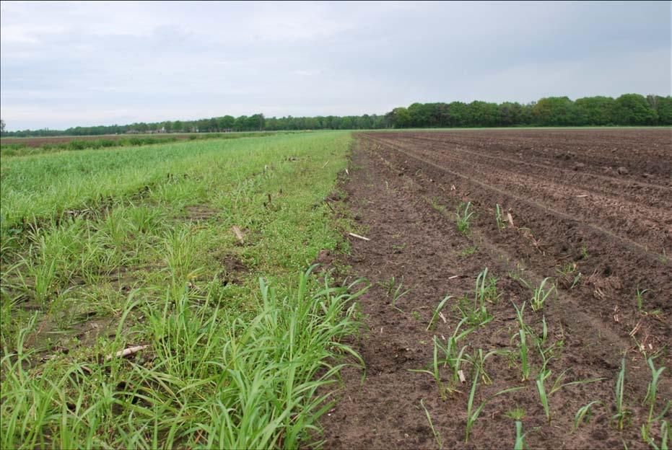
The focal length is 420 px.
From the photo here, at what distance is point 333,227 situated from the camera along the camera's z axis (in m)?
5.37

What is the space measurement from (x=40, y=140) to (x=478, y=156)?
55.5 metres

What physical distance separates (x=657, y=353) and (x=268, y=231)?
12.7ft

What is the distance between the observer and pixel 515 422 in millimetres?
1934

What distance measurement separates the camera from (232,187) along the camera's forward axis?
823cm

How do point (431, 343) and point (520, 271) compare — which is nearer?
point (431, 343)

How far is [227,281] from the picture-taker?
3617 mm

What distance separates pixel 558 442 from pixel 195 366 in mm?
1820

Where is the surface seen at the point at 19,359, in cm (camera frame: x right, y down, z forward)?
(-154, 66, 207)

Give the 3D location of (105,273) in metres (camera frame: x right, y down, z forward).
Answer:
(-2.07, 0.44, 3.81)

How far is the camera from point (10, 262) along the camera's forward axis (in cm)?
426

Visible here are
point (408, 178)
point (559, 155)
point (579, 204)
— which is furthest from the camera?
point (559, 155)

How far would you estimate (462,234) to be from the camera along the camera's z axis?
5207 mm

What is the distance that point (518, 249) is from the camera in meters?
4.54

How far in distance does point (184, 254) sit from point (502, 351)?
8.65 feet

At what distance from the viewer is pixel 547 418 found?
1931mm

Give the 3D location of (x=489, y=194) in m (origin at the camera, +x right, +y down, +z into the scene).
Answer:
(2.68, -0.54, 7.40)

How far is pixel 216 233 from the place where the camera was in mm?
5066

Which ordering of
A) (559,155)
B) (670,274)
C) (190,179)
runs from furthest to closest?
(559,155) → (190,179) → (670,274)

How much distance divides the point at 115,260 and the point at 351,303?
7.64 feet

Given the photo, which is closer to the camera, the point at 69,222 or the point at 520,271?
the point at 520,271

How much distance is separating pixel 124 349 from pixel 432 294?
7.41ft

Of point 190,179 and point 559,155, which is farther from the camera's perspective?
point 559,155
